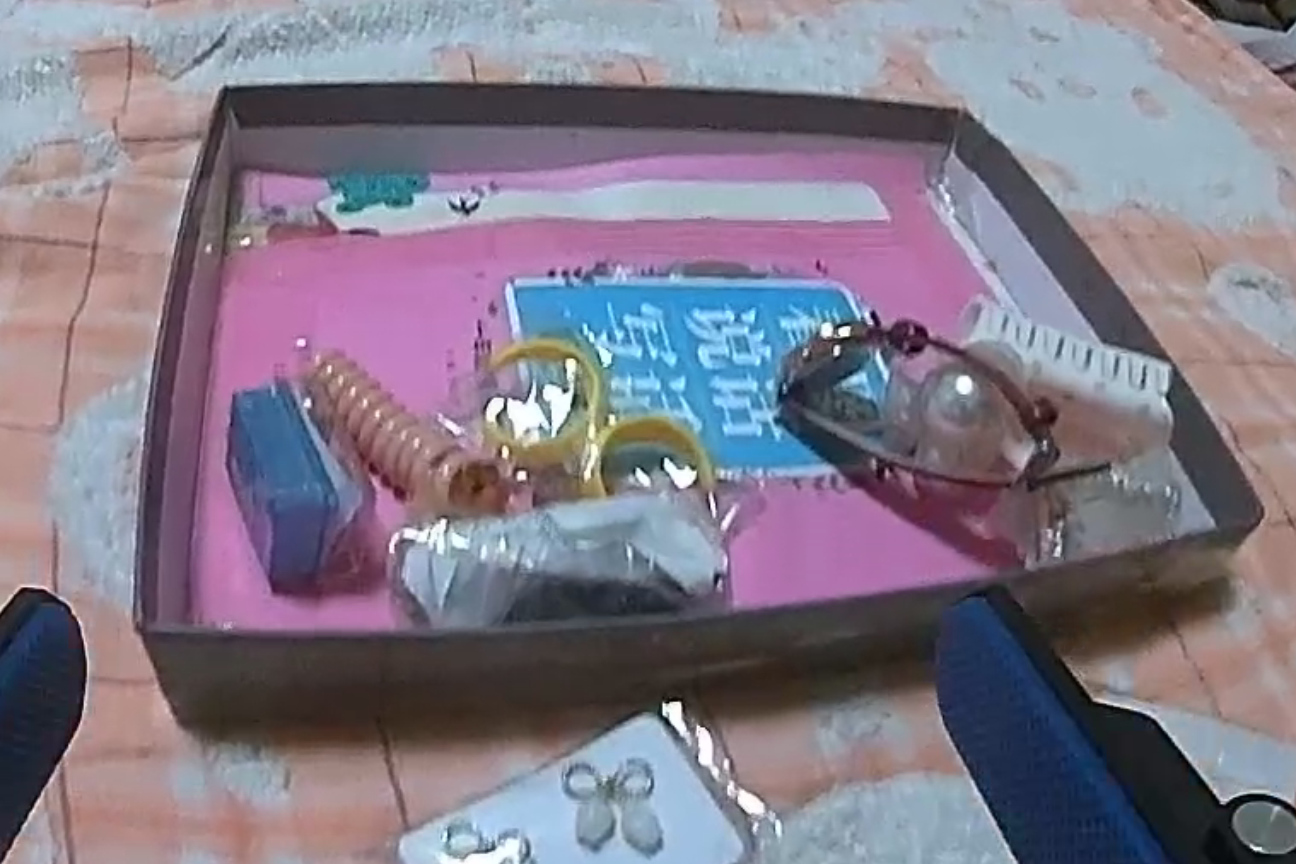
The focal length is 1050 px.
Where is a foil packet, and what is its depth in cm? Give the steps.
Position in the image: (559, 562)
Opposite edges: (391, 574), (724, 546)
Apparent span = √((724 − 391)² + (574 − 546)²) = 334 px
True span ≈ 7.6 cm
Depth = focal length × true span ÷ apparent span = 1050 × 7.6 ÷ 334 = 23.9 cm
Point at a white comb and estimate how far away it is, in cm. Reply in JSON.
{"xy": [1071, 374], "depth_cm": 28.5}
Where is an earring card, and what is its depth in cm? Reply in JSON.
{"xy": [584, 844], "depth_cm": 19.7}
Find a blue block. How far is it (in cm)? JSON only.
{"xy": [297, 485], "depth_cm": 24.1}
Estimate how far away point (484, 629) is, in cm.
20.8
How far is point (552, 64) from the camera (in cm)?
47.1
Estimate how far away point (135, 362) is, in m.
0.306
